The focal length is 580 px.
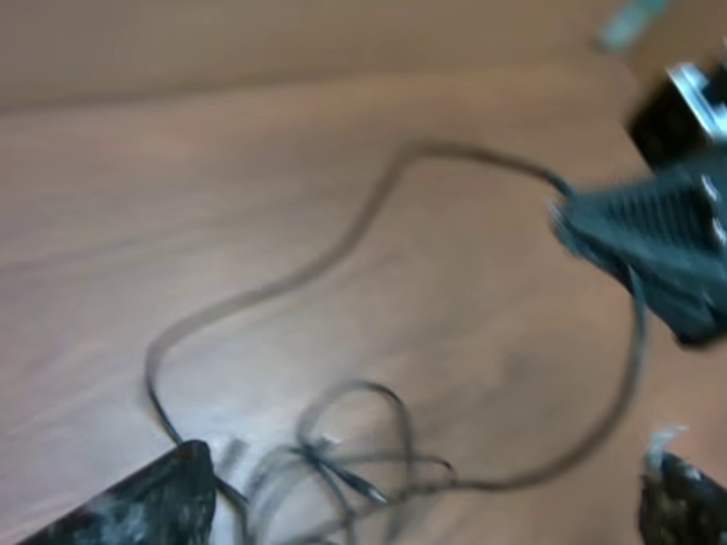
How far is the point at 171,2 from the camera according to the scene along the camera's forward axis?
1.894ft

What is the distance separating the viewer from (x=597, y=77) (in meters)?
0.955

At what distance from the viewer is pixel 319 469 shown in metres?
0.559

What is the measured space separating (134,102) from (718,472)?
2.738ft

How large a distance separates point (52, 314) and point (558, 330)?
0.545 metres

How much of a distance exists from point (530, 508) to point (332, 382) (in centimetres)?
25.2

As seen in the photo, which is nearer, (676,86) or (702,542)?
(702,542)

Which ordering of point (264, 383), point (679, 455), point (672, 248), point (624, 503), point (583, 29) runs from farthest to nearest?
point (583, 29)
point (679, 455)
point (624, 503)
point (264, 383)
point (672, 248)

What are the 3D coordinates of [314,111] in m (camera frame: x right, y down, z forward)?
(-0.059, -0.202, 0.735)

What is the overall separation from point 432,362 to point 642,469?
11.59 inches

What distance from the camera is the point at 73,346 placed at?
1.784 ft

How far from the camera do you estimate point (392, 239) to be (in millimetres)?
691

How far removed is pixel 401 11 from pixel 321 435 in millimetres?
507

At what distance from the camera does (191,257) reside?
0.610 m

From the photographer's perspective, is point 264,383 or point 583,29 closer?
point 264,383

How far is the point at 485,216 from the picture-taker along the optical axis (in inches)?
29.49

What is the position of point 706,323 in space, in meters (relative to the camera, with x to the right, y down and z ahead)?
(0.147, 0.022, 0.232)

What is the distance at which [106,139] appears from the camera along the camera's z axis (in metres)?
0.636

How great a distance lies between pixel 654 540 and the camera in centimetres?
8.4

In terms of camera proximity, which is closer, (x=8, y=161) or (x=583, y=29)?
(x=8, y=161)

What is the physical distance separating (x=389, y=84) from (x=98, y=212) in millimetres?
404

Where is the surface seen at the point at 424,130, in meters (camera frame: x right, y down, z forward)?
(0.085, -0.192, 0.780)

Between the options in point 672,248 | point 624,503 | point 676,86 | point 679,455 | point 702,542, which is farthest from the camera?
point 679,455
